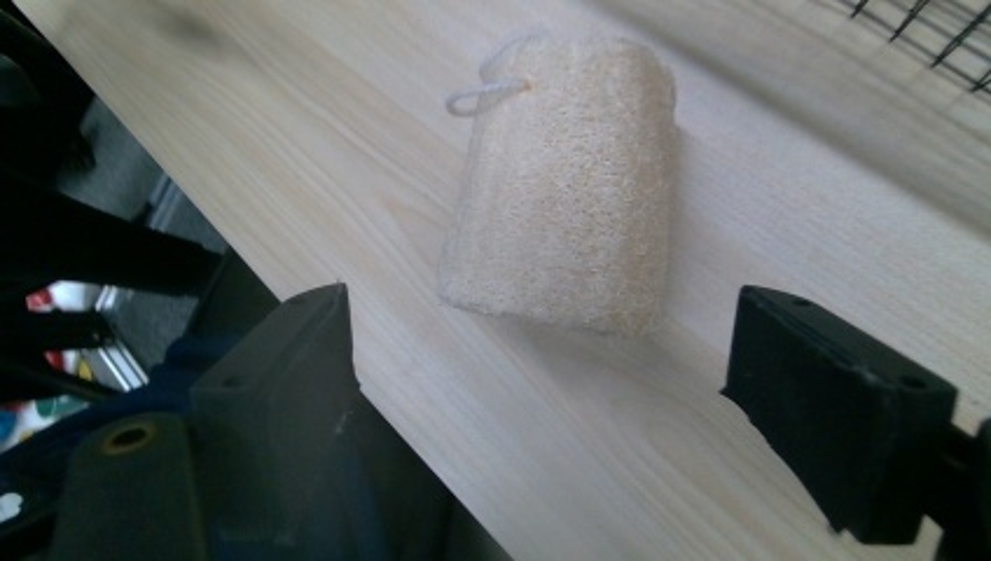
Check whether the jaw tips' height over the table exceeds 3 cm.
yes
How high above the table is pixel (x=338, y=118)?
It's 0.0 cm up.
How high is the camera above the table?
It's 18.4 cm up.
